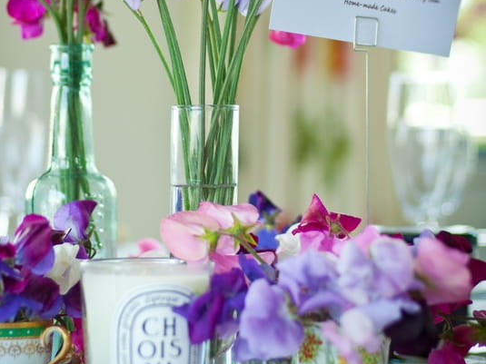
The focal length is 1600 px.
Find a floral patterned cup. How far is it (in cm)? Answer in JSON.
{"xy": [9, 361], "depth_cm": 102.5}
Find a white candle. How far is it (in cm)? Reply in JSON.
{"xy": [141, 338], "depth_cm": 97.4}
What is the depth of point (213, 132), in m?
1.117
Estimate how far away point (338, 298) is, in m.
0.960
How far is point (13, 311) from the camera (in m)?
1.018
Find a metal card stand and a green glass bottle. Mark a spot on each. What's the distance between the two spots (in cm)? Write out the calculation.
Metal card stand: pixel (364, 45), depth ≈ 122.5 cm
Green glass bottle: pixel (74, 149), depth ≈ 134.2 cm
Offset in the image plane ≈ 24.8 cm
Depth offset = 134.2 - 122.5 = 11.7 cm
Total distance = √(offset in the image plane² + depth offset²) = √(24.8² + 11.7²) = 27.4 cm
